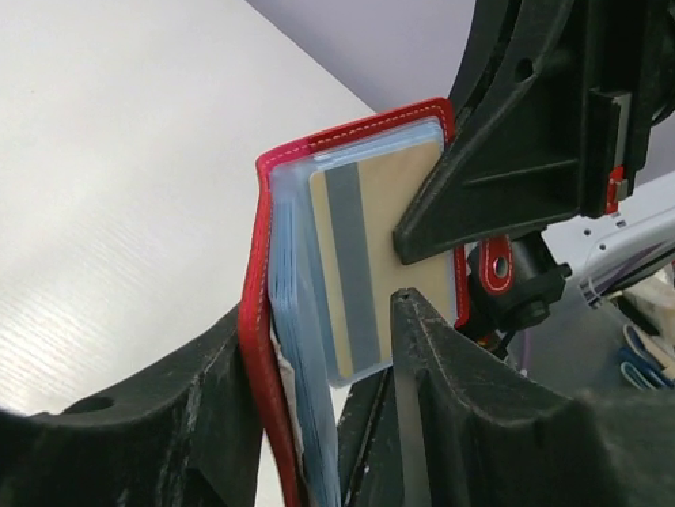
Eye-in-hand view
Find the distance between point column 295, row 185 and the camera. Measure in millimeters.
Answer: 176 mm
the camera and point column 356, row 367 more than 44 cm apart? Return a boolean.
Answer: false
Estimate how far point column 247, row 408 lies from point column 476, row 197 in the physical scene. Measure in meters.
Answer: 0.132 m
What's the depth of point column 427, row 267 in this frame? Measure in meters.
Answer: 0.212 m
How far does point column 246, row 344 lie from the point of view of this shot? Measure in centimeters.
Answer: 10.5 cm
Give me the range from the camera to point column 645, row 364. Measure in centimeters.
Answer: 73.8 cm
